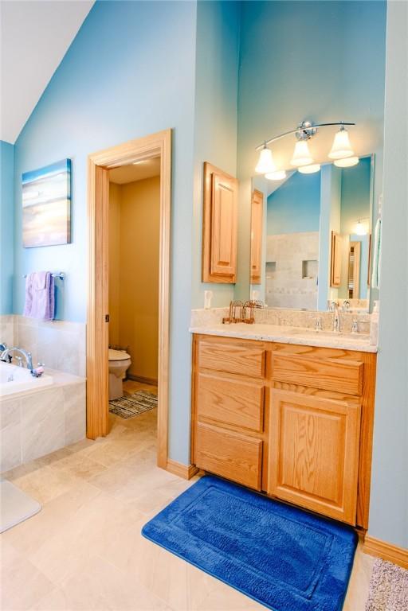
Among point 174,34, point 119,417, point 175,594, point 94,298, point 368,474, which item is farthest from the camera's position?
point 119,417

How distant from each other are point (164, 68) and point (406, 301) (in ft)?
6.53

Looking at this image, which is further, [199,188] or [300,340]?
[199,188]

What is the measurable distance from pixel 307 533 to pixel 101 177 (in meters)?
2.61

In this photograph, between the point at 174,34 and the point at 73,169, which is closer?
the point at 174,34

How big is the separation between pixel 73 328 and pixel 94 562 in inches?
67.1

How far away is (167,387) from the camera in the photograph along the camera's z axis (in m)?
2.21

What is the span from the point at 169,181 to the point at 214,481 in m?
1.90

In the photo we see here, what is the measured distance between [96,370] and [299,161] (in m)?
2.11

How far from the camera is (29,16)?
2.51m

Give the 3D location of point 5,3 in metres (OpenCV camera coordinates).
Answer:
(-1.41, -2.15, 2.40)

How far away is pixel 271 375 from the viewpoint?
1.83 m

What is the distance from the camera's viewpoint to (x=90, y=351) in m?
2.63

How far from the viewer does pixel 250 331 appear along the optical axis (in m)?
1.97

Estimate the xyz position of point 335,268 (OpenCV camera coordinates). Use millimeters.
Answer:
(861, -242, 2207)

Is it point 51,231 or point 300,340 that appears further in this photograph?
point 51,231

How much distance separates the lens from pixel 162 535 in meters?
1.62

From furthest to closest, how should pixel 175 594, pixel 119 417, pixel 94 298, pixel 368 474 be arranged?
pixel 119 417 → pixel 94 298 → pixel 368 474 → pixel 175 594

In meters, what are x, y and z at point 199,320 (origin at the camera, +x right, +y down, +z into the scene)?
(-0.03, 0.09, 2.16)

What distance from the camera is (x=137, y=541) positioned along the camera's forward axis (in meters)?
1.59

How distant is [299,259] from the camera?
7.68ft

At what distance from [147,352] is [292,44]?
332 cm

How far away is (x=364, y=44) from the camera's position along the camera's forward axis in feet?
6.71
